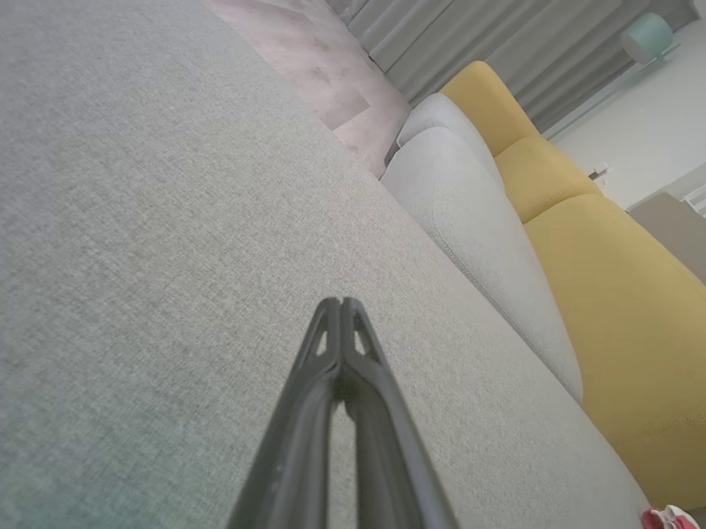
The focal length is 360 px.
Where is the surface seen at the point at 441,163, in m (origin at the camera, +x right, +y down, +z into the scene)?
(0.242, -0.277, 1.012)

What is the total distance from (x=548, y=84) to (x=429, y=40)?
1.12 meters

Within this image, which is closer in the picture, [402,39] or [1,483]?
[1,483]

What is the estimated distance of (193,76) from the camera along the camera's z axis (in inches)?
9.80

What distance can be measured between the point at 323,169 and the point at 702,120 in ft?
8.21

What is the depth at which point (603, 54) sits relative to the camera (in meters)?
3.05

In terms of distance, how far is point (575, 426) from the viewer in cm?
41.3

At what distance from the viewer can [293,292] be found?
0.19 m

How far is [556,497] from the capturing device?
0.917 ft

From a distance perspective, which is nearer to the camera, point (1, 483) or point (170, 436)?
point (1, 483)

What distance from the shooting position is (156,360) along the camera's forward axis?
12.8cm

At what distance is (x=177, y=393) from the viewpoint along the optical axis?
0.418 feet

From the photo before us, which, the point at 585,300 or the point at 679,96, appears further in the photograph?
the point at 679,96

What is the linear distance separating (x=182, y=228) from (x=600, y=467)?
50.4 centimetres

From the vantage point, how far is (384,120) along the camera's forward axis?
2345 mm

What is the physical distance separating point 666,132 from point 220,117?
263.4 cm

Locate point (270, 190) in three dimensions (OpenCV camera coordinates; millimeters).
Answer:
(-53, -47, 231)

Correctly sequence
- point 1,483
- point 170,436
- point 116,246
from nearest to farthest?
point 1,483 < point 170,436 < point 116,246

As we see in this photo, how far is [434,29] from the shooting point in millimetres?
3217

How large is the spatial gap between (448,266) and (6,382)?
0.38 m

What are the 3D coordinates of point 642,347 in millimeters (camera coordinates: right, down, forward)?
(668, 193, 830)

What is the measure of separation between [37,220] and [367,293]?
17.6cm

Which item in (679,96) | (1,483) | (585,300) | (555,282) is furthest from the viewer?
(679,96)
